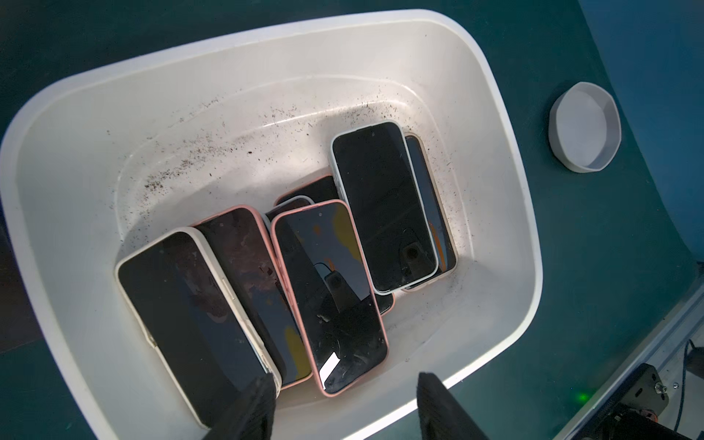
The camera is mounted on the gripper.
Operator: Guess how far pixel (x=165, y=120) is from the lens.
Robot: around 19.0 cm
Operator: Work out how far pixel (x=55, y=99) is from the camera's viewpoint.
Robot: around 14.1 cm
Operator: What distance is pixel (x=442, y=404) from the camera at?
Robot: around 7.4 cm
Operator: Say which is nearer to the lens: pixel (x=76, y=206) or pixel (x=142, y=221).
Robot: pixel (x=76, y=206)
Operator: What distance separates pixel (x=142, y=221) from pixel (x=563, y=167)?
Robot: around 48.5 cm
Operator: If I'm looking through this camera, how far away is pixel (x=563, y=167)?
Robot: around 32.7 cm
